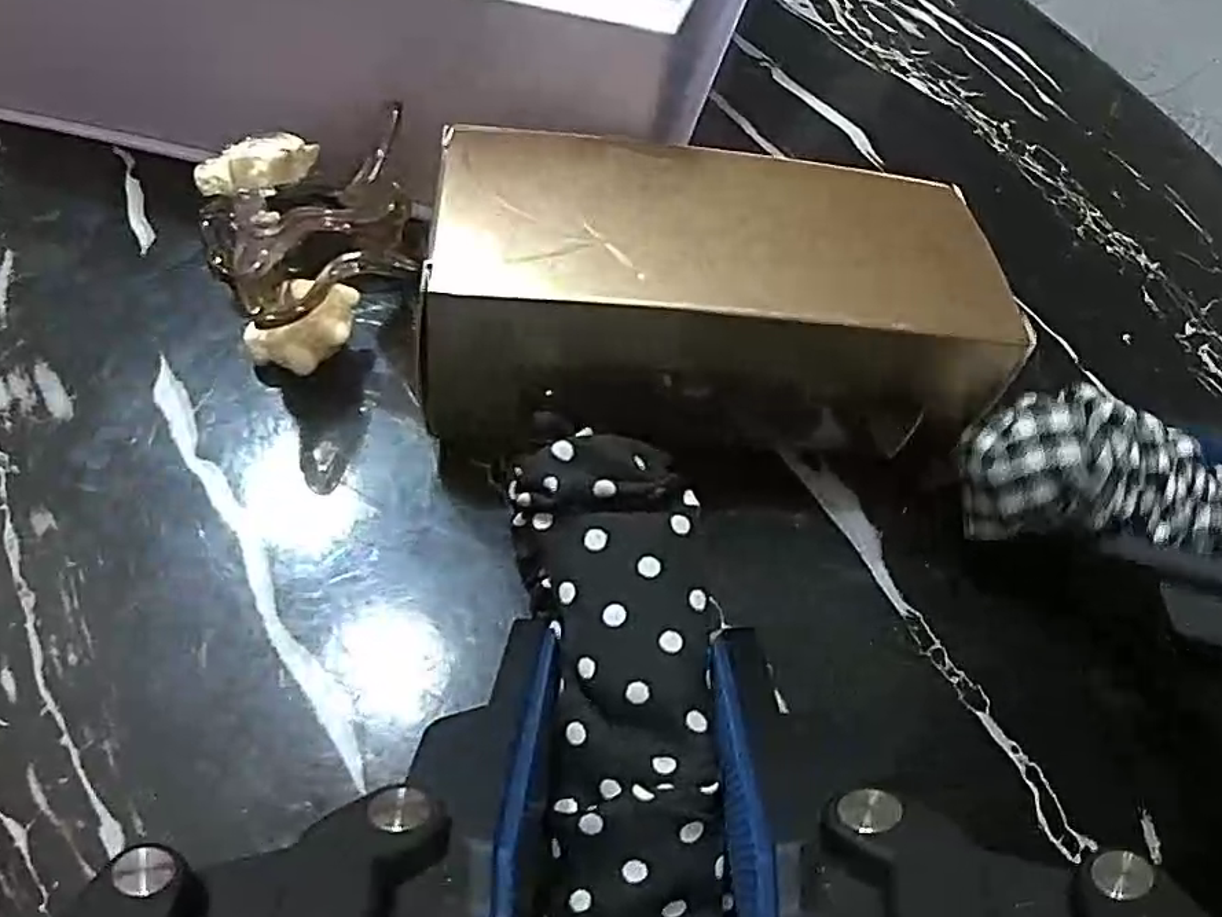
1 inch: is the gold box seen at (616, 286) wider than that?
yep

What depth would a depth sensor at the camera report for the gold box seen at (616, 286) (inches)?
4.7 inches from the camera.

